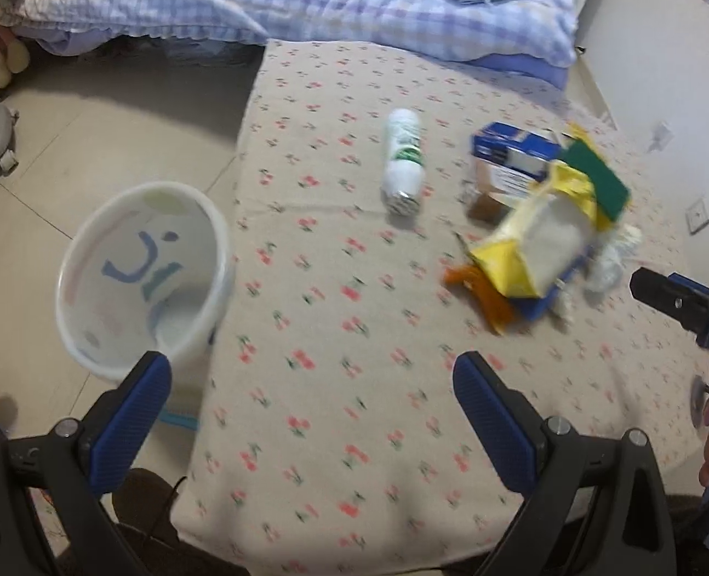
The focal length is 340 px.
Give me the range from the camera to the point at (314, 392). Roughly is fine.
9 in.
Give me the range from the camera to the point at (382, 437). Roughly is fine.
9 in.
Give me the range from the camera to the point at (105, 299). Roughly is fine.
12 in.
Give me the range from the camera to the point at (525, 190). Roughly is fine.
11 in.
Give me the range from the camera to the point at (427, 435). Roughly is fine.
9 in.
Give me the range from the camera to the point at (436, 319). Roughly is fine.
10 in.
